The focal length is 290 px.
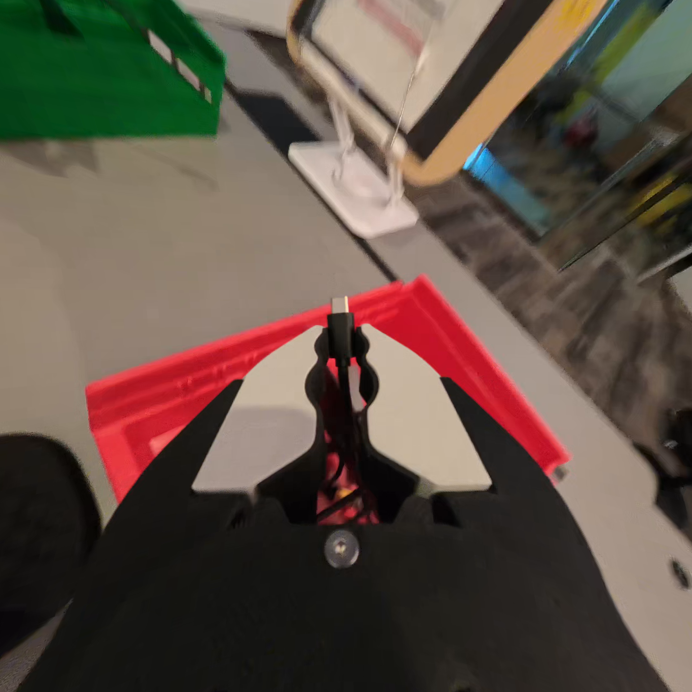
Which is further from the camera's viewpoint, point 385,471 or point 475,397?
point 475,397

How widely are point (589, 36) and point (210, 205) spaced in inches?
272.40

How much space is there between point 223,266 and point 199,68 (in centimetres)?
25.8

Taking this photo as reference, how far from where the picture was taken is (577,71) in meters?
3.93

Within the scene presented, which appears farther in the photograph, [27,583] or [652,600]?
[652,600]

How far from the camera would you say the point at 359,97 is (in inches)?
14.39

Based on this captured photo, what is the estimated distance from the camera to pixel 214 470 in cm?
6.7

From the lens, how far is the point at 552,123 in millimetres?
4611

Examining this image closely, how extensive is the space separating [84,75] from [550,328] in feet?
7.44

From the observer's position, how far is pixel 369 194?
0.52m

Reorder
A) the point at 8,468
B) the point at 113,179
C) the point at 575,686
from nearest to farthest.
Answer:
the point at 575,686 < the point at 8,468 < the point at 113,179

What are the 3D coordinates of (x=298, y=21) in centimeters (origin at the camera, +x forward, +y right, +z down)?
(38.9, -6.3, -43.5)

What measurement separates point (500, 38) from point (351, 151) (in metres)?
0.30

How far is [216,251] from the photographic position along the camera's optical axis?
348 mm

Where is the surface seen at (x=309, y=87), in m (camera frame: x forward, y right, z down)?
(2.422, -0.308, -2.158)

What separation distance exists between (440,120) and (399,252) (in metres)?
0.18

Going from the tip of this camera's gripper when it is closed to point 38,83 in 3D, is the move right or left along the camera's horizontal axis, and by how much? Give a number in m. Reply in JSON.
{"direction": "left", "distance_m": 0.311}

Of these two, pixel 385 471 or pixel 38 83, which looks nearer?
pixel 385 471

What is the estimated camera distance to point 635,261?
10.561 ft

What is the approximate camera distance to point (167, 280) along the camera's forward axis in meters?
0.31

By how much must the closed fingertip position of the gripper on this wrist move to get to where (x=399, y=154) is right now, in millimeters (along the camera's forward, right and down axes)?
(203, 66, -223)

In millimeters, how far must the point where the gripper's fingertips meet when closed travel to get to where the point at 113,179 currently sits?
390

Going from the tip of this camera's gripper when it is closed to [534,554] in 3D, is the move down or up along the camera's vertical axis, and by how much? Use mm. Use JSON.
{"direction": "down", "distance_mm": 45}

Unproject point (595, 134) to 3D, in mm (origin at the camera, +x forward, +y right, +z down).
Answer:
(4730, 4066, -3449)

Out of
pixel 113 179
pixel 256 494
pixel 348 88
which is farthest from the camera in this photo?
pixel 348 88

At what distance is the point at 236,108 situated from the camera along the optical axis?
1.684 ft

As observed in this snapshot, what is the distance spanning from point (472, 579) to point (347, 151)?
629 mm
